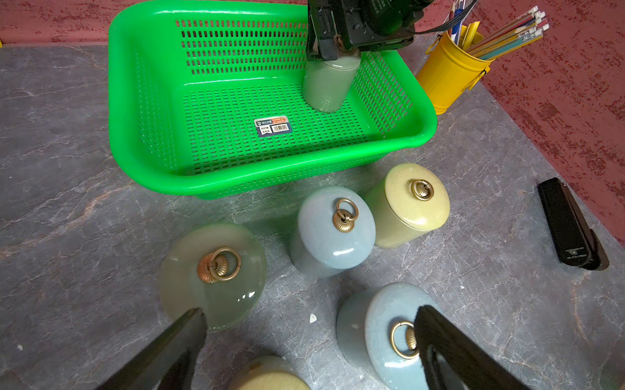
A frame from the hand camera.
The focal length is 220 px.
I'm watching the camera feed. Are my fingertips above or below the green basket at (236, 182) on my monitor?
Below
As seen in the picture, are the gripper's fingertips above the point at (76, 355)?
Yes
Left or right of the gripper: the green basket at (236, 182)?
Left
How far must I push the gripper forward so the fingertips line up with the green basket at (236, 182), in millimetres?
Approximately 120 millimetres
